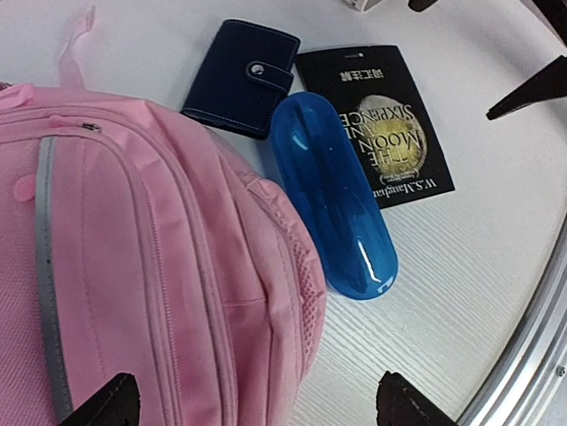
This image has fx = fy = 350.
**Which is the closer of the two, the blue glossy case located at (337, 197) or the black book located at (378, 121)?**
the blue glossy case

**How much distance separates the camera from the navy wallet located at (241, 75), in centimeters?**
27.1 cm

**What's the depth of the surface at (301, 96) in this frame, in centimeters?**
25.5 cm

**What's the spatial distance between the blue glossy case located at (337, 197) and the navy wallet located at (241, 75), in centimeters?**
12.9 cm

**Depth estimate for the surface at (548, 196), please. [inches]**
12.2 in

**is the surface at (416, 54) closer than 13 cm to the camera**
no

